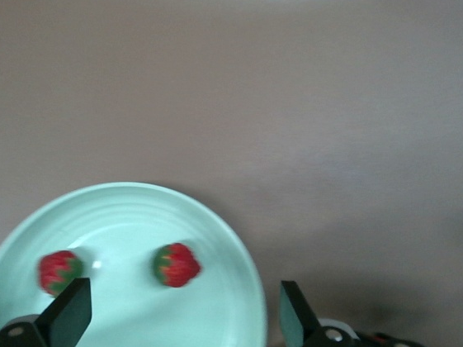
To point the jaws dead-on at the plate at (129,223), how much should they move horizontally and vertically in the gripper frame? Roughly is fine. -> Move 5 cm to the left and 2 cm up.
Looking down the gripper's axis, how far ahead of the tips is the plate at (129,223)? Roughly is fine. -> I'd say 9 cm.
